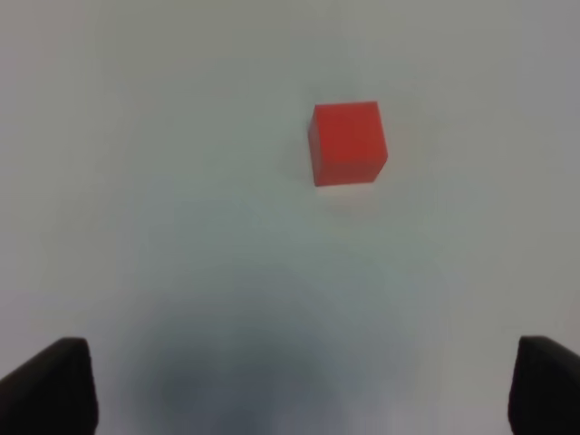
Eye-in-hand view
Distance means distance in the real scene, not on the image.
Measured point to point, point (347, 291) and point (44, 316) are fourteen centimetres apart.
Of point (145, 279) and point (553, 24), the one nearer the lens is point (145, 279).
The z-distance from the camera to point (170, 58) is thirty-one centimetres.
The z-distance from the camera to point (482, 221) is twenty-nine centimetres.
